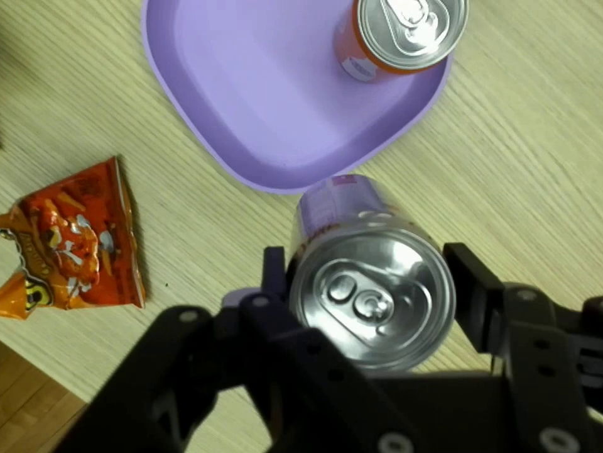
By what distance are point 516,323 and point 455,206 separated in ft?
0.877

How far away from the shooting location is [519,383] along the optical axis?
0.088m

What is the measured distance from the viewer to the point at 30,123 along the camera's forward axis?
1.125ft

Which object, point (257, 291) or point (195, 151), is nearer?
point (257, 291)

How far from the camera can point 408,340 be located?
0.156m

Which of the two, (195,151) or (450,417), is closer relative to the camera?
(450,417)

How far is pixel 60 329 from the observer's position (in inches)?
15.14

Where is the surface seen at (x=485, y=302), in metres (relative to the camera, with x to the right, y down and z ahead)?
(0.052, 0.022, 0.134)

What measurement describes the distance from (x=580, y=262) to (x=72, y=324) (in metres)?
0.418

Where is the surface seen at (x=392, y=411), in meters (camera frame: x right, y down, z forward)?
(0.015, 0.031, 0.078)

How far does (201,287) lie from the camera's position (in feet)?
1.235

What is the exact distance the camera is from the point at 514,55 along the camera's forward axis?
336 millimetres

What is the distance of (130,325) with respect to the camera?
0.383 metres

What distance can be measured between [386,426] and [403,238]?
0.273 ft

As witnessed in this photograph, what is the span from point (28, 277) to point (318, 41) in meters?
0.257

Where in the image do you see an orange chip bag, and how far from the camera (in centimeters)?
(82,246), 32.4 centimeters

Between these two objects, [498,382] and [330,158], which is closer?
[498,382]

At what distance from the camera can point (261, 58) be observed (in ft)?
1.091

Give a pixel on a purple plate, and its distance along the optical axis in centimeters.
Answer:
[264, 87], 33.8 centimeters
